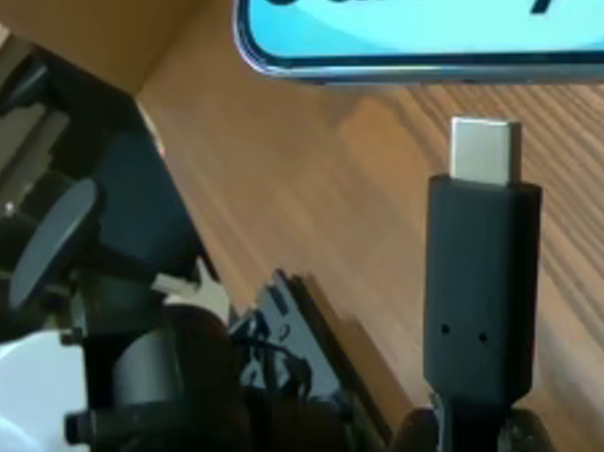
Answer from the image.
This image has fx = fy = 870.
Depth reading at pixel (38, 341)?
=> The camera is separated from pixel (38, 341) by 39.7 centimeters.
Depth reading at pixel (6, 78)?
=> The camera is separated from pixel (6, 78) by 194.4 centimeters.
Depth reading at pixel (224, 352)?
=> The camera is separated from pixel (224, 352) by 40.9 centimeters.
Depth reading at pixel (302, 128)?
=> The camera is separated from pixel (302, 128) by 65.2 centimeters.
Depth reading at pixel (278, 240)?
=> The camera is separated from pixel (278, 240) by 62.4 centimeters.
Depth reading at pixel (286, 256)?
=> The camera is separated from pixel (286, 256) by 61.0 centimeters.
